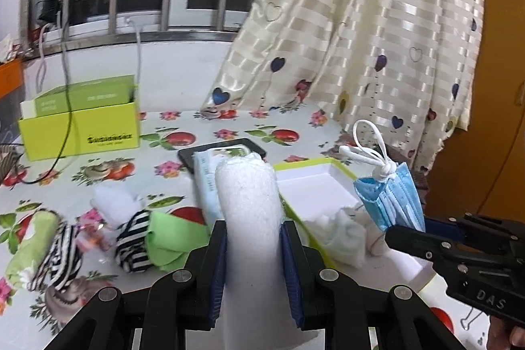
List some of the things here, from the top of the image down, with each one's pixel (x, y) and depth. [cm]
1. white green box: [116, 90]; 39.1 cm
2. yellow-green box: [100, 129]; 41.1 cm
3. black tablet: [186, 155]; 43.7 cm
4. yellow-green box: [327, 183]; 42.9 cm
5. white green box: [309, 189]; 40.7 cm
6. green cloth: [170, 239]; 27.2 cm

